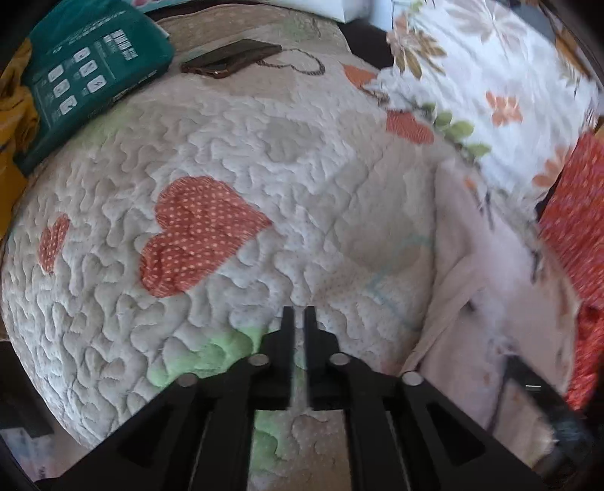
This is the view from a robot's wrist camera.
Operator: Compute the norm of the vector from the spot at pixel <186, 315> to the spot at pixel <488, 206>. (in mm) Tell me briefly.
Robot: Just about 400 mm.
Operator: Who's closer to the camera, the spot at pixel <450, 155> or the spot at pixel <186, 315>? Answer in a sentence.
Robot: The closer one is the spot at pixel <186, 315>.
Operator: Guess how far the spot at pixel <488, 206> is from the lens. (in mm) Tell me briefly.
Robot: Maybe 264 mm.
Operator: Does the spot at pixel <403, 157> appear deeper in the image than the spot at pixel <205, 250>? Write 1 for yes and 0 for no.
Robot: 1
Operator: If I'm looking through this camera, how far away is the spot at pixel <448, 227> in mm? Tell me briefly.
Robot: Maybe 210 mm.
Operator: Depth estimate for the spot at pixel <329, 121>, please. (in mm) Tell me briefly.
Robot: Approximately 228 mm.
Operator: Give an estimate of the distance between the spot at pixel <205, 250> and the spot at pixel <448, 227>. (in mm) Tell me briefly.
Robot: Straight line: 232 mm.
